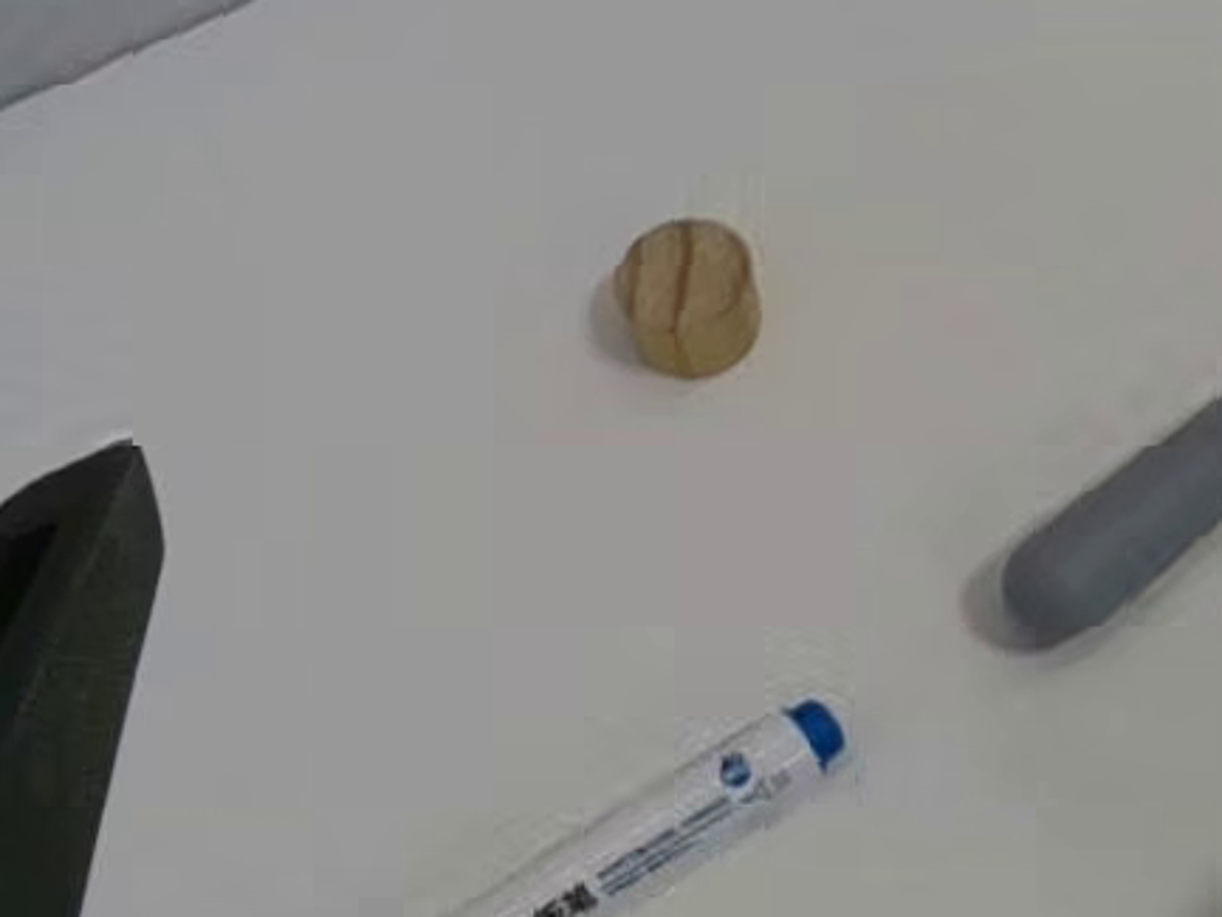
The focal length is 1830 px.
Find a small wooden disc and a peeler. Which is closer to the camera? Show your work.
Small wooden disc: pixel (681, 280), depth ≈ 42.1 cm
Peeler: pixel (1093, 554), depth ≈ 37.0 cm
Depths: 37.0 < 42.1
Closer: peeler
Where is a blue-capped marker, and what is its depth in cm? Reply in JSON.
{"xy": [718, 802], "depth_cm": 36.5}
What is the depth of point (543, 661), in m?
0.40
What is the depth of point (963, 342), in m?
0.43
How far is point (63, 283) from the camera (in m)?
0.48
